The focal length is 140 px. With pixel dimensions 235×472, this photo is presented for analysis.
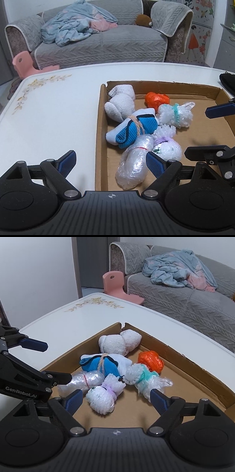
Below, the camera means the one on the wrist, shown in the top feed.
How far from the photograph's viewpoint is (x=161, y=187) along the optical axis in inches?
2.53

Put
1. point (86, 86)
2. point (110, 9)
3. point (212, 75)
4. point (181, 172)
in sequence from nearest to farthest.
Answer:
point (181, 172) → point (86, 86) → point (212, 75) → point (110, 9)

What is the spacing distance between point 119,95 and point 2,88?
79.67 inches

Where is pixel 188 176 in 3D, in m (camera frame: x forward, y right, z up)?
(0.084, 0.054, -0.043)

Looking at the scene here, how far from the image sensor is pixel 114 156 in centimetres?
22.5

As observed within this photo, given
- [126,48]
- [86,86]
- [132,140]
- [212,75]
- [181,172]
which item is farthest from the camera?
[126,48]

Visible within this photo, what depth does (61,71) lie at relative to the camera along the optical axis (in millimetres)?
441

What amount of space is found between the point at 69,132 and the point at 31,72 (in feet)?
3.172

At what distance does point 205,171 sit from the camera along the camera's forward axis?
0.076 m

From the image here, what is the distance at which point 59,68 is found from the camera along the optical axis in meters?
1.031

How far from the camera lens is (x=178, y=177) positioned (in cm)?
8.5

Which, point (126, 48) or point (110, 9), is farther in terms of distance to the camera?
point (110, 9)

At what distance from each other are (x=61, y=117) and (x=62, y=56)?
0.913 metres

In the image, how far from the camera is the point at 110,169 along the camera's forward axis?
0.688 ft

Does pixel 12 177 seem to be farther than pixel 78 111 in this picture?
No

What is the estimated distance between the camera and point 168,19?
0.858m

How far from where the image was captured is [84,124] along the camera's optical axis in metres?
0.278

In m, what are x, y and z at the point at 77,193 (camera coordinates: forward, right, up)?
(0.058, -0.020, -0.038)

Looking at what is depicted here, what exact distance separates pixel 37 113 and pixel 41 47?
1.023 m

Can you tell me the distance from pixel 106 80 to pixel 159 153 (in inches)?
10.68

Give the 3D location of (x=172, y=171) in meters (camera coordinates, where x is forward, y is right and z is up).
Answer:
(0.082, 0.038, -0.036)

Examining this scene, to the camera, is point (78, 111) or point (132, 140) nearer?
point (132, 140)

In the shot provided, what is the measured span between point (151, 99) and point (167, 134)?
0.291 feet
